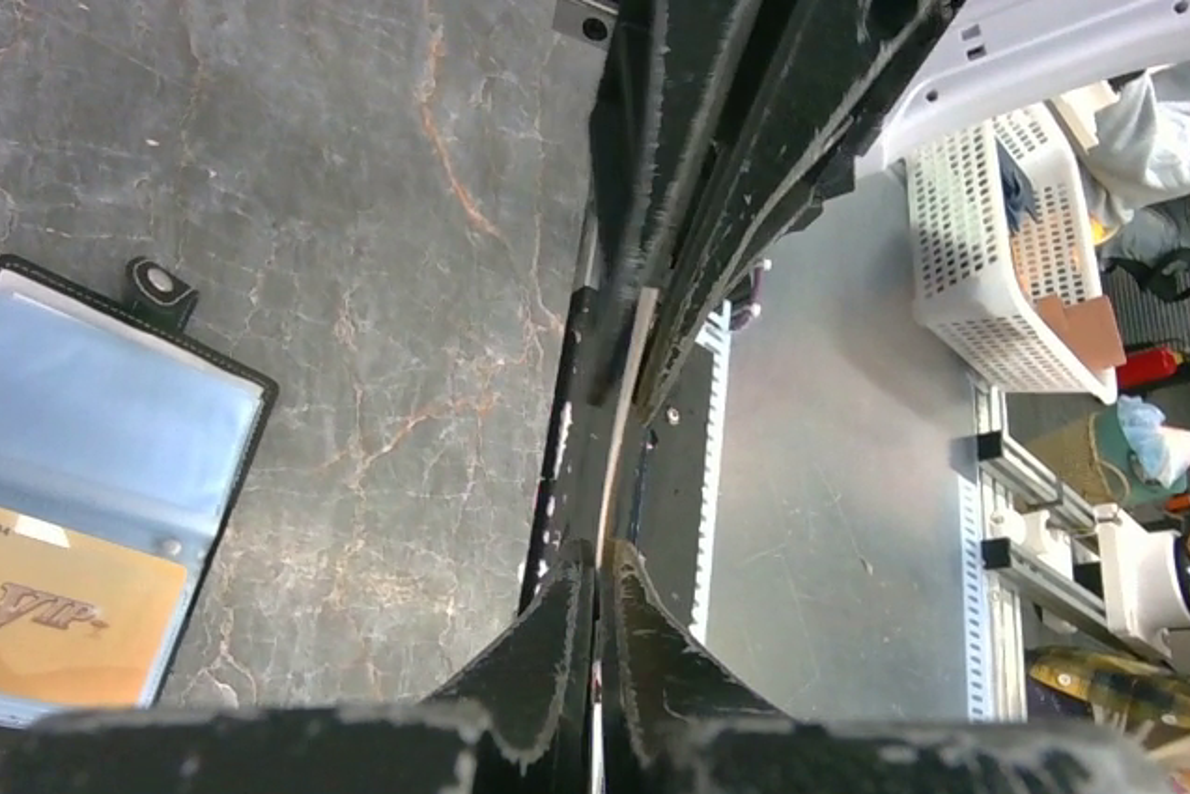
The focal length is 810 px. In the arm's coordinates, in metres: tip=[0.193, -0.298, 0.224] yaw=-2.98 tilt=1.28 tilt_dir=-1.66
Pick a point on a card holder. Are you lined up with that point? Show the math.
Card holder: at (8, 565)
Where the gripper would land, going straight down: (241, 636)
Error right in the image ≈ -0.077 m
Error up in the image ≈ 0.017 m
Image right, in the arm's axes = (cos(yaw), sin(yaw)) = (cos(-2.98), sin(-2.98)) = (-0.987, -0.161)
Image up, in the arm's axes = (-sin(yaw), cos(yaw)) = (0.161, -0.987)
Move = error right × image right + error up × image up = -0.077 × (-0.987, -0.161) + 0.017 × (0.161, -0.987) = (0.079, -0.004) m
Goal = tip + move = (0.193, -0.298) + (0.079, -0.004) = (0.272, -0.302) m
Length of the move = √(0.079² + (-0.004)²) = 0.079 m
Lined up (within 0.02 m)? 0.079 ≥ 0.02, so no
